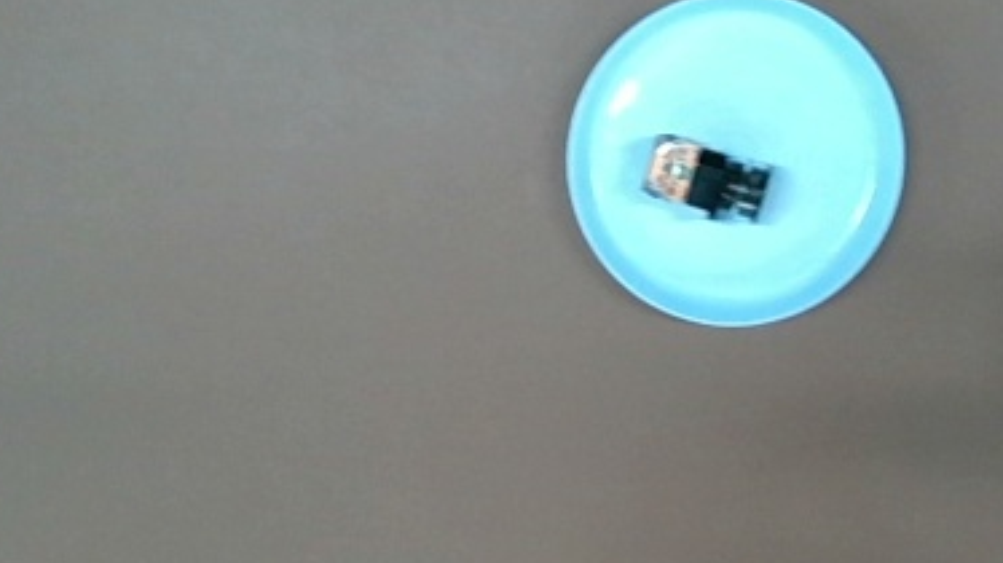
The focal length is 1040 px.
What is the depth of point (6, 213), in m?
0.641
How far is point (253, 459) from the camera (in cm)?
65.8
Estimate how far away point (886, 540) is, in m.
0.633
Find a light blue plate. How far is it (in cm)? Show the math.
Location: (744, 73)
Edge pixels: (567, 159), (905, 159)
Apparent size = 905 - 567 = 338 px
Physical size ≈ 18.9 cm
Distance from the camera = focal length × physical size / apparent size = 1040 × 18.9 / 338 = 58.2 cm
